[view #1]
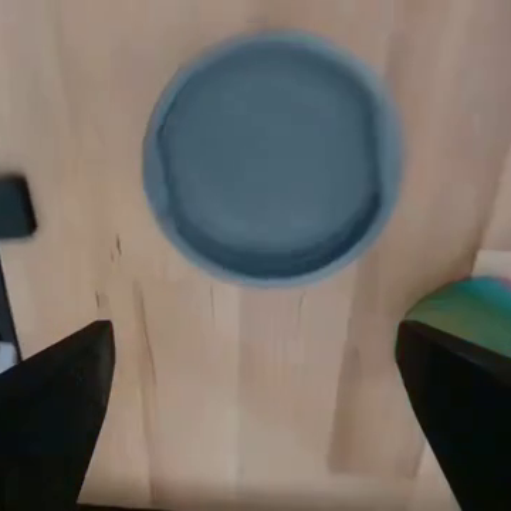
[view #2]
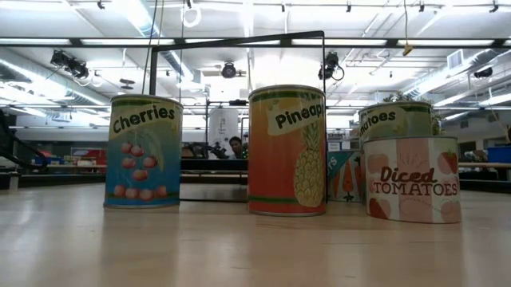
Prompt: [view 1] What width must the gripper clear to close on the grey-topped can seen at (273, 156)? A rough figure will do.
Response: 9 cm

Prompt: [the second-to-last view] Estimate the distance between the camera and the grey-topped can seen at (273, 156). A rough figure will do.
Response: 17 cm

